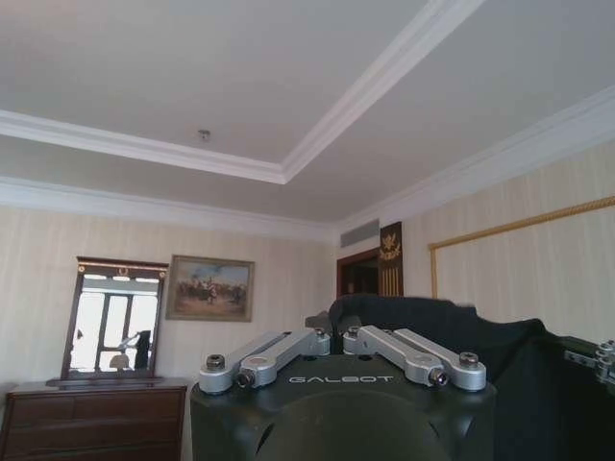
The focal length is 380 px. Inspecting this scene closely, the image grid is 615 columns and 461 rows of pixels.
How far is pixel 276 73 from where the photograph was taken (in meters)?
1.909

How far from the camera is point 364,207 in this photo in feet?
12.117

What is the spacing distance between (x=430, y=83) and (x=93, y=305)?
307.8 centimetres

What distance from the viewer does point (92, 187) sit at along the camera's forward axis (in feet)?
10.877

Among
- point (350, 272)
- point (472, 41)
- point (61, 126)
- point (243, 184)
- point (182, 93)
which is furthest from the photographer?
point (350, 272)

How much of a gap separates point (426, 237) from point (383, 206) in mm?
653

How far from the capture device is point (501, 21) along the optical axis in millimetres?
1381

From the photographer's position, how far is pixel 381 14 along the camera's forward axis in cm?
151.9

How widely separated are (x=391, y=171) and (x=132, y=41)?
6.015 ft

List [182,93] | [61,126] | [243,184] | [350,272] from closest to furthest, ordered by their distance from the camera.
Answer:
[182,93] < [61,126] < [243,184] < [350,272]

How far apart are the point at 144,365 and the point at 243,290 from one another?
3.587 feet

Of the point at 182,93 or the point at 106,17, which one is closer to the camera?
the point at 106,17

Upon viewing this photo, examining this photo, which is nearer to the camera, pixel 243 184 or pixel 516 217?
pixel 516 217

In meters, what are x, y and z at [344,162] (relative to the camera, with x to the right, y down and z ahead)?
(0.251, -0.517, 2.664)

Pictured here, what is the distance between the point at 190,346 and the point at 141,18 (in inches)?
107.96

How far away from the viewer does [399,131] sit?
2.213m

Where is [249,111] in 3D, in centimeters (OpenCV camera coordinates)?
(-35.8, -75.0, 227.6)

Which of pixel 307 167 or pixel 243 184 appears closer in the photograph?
pixel 307 167

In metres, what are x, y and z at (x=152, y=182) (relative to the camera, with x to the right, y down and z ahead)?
(-1.306, -0.446, 3.152)

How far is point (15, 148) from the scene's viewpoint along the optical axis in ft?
8.427

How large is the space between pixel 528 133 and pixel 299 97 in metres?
1.328

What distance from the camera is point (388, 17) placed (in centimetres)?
152.9

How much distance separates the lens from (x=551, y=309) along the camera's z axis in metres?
1.969
